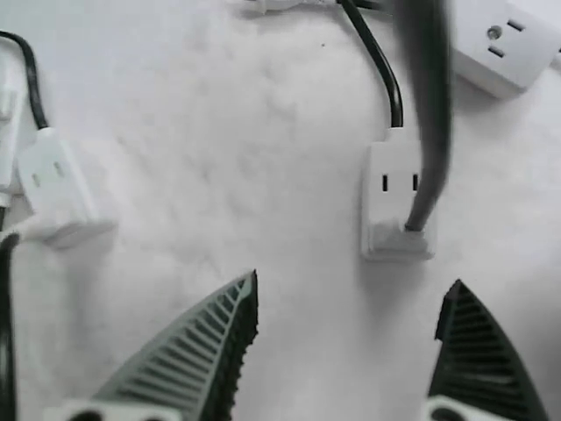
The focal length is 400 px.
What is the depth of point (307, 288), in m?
0.173
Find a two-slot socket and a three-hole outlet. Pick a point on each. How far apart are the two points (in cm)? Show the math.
Two-slot socket: pixel (396, 206), depth ≈ 16.0 cm
Three-hole outlet: pixel (503, 45), depth ≈ 15.9 cm
Difference in the image plane ≈ 7.7 cm
Depth difference = 16.0 − 15.9 = 0.1 cm
Total distance = √(difference in the image plane² + depth difference²) = √(7.7² + 0.1²) = 7.7 cm
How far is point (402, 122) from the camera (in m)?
0.169
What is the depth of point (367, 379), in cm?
16.9
